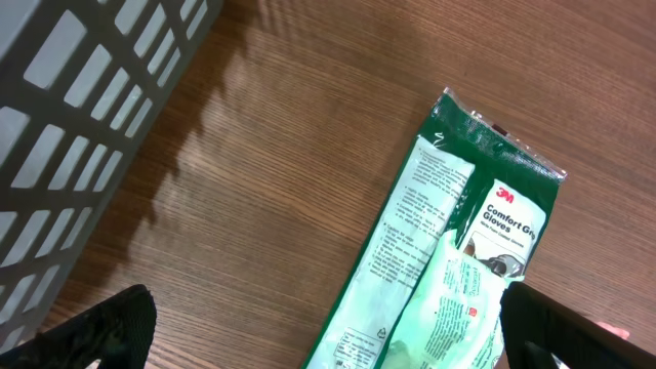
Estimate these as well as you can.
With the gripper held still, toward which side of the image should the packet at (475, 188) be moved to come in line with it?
left

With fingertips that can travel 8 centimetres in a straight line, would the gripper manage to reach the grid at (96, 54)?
no

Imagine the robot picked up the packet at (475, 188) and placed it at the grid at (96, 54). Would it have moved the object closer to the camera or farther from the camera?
closer

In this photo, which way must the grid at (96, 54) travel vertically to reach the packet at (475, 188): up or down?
down

